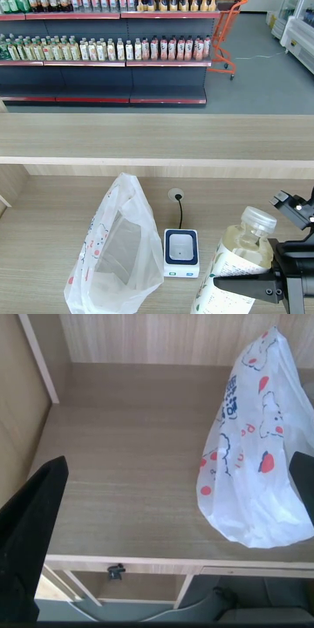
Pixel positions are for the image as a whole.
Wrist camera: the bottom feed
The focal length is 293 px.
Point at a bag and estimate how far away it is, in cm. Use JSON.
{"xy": [254, 463], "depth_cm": 37.2}
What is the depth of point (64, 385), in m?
0.62
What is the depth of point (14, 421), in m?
0.47
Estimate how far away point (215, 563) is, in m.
0.42
